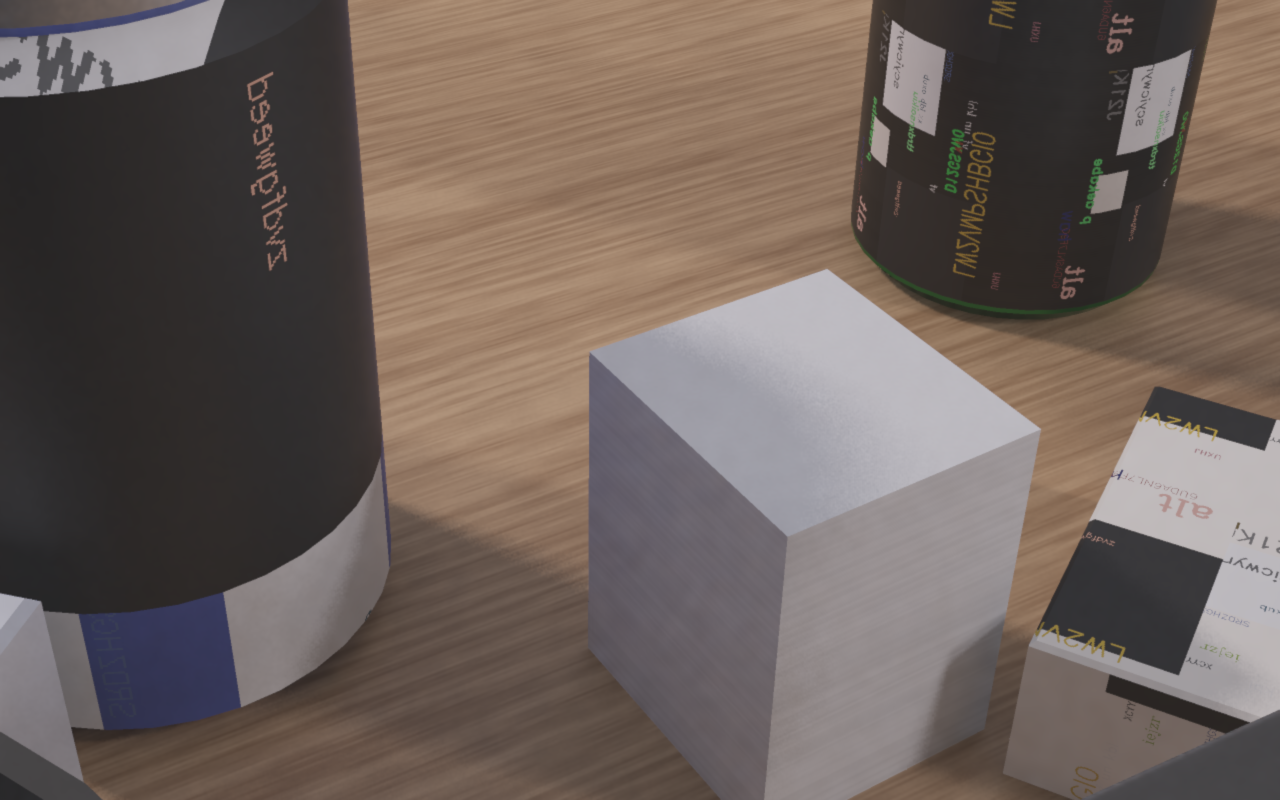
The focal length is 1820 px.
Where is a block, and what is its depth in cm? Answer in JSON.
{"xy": [801, 539], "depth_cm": 22.8}
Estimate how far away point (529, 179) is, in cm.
41.4
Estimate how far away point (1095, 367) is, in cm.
35.8
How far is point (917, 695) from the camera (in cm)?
26.3
